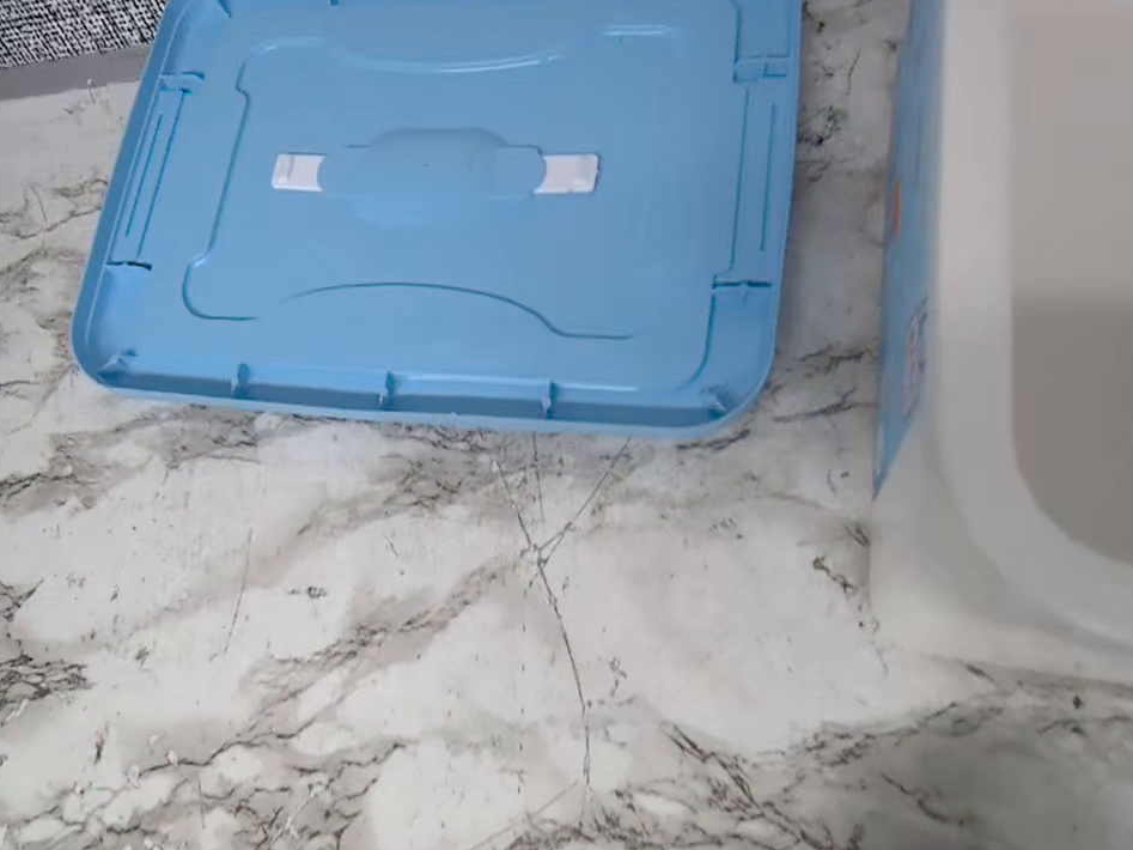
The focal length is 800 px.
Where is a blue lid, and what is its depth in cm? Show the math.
Position in the image: (454, 188)
Opposite edges: (121, 151), (789, 184)
Apparent size = sqrt((789 - 121)^2 + (184 - 151)^2) = 669 px
True size ≈ 33.4 cm
Depth = focal length * true size / apparent size = 800 * 33.4 / 669 = 39.9 cm
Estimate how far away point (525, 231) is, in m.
0.372
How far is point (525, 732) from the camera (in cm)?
32.0
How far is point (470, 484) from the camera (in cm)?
35.2
